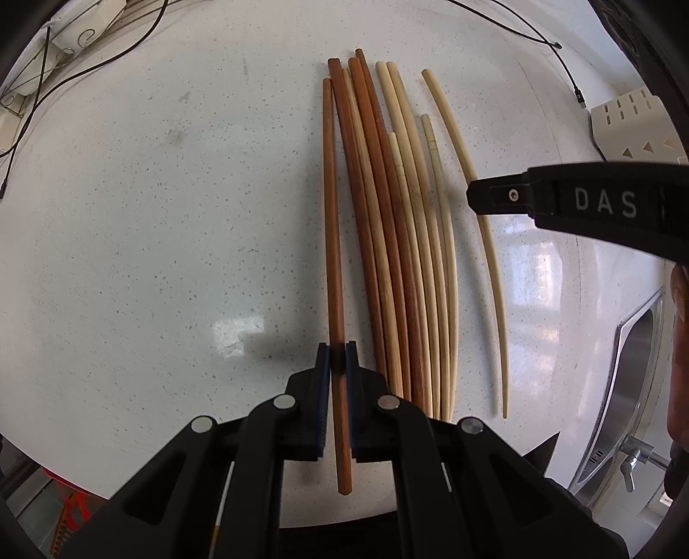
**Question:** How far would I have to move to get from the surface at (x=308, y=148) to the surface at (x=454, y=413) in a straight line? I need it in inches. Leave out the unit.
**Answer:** 7.3

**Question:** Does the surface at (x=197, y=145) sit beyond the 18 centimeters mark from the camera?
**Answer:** no

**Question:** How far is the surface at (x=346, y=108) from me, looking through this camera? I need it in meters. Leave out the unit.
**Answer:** 0.123

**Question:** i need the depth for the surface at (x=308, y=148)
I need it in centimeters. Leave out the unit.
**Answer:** 12.7

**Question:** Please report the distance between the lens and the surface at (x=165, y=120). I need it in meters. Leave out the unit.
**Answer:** 0.113

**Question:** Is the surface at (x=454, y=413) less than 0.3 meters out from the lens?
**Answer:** yes

